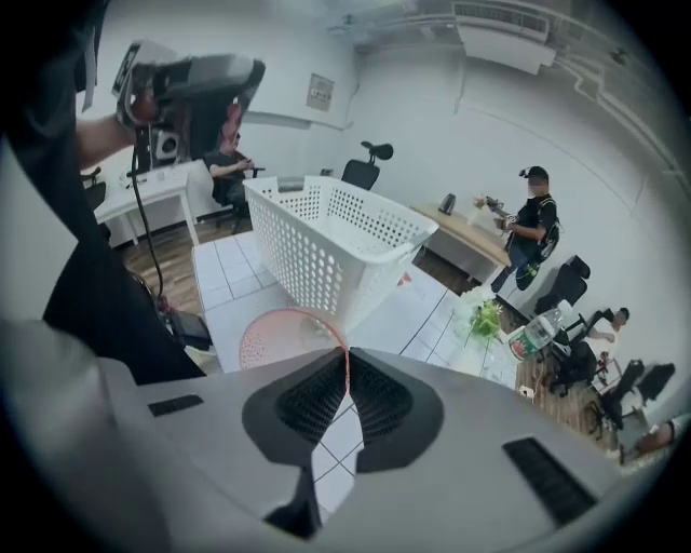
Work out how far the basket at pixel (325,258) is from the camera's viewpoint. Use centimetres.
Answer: About 19.1 cm.
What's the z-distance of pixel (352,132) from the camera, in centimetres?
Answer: Roughly 246.2 cm.
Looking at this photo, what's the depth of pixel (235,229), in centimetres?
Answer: About 180.7 cm.
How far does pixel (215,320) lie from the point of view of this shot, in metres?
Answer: Roughly 0.263 m.
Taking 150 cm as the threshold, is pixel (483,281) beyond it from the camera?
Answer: Yes.
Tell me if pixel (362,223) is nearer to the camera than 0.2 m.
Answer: No.
